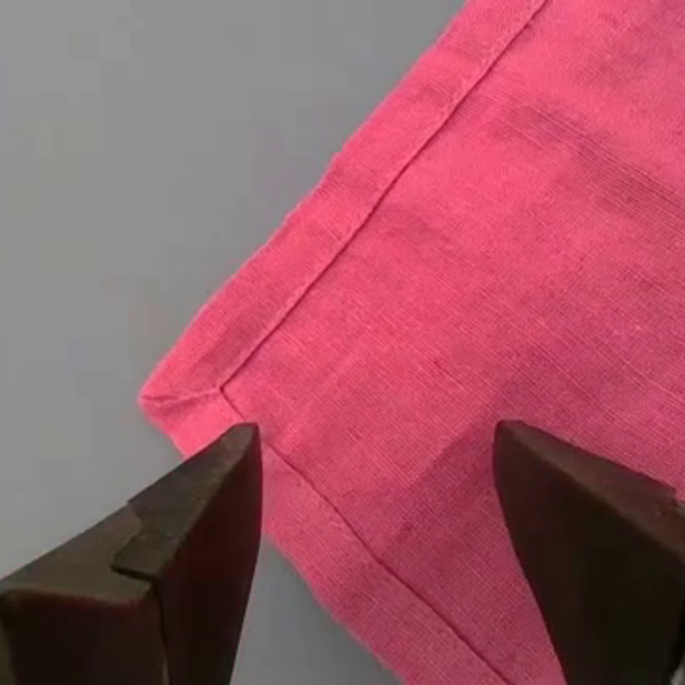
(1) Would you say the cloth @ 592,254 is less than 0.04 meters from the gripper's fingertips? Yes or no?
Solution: no
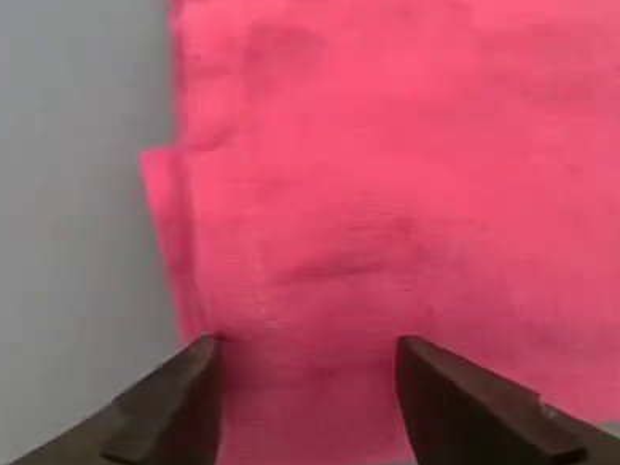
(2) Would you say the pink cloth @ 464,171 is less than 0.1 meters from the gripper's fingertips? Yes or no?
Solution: yes
